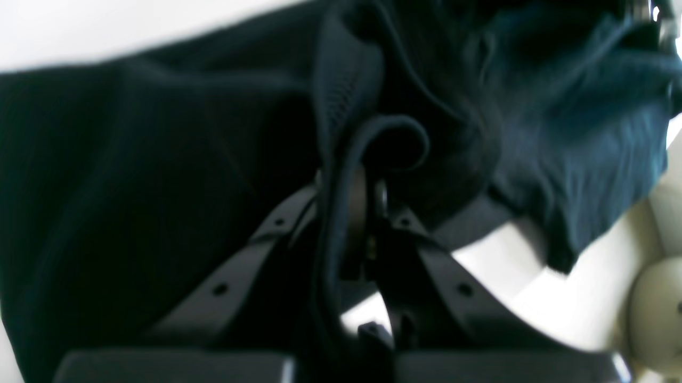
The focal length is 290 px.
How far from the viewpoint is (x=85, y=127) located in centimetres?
10.9

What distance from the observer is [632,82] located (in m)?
0.20

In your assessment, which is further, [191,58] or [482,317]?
[191,58]

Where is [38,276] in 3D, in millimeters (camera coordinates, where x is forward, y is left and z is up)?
(102, 111, -30)

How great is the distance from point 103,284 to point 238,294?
0.08 meters

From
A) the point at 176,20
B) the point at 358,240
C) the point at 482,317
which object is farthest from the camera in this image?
the point at 176,20

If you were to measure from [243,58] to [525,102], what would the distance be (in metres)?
0.16

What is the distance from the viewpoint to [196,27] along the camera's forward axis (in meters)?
0.13

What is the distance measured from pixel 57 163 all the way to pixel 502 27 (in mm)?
228

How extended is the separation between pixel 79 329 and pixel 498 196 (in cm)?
20.3

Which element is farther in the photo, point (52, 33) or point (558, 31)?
point (558, 31)

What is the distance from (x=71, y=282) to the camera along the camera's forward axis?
104 mm

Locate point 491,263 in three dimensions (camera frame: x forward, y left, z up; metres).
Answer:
(0.177, -0.089, -0.042)

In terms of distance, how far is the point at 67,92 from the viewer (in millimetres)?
107

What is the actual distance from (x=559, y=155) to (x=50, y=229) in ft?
0.85

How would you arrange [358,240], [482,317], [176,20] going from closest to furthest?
[482,317], [358,240], [176,20]

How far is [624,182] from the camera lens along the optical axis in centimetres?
20.0

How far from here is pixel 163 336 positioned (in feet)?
0.17

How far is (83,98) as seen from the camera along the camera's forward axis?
10.8 centimetres

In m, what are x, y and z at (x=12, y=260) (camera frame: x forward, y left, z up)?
(0.100, 0.119, -0.024)

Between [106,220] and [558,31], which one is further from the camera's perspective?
[558,31]

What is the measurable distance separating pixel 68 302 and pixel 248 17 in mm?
139

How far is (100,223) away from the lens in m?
0.11
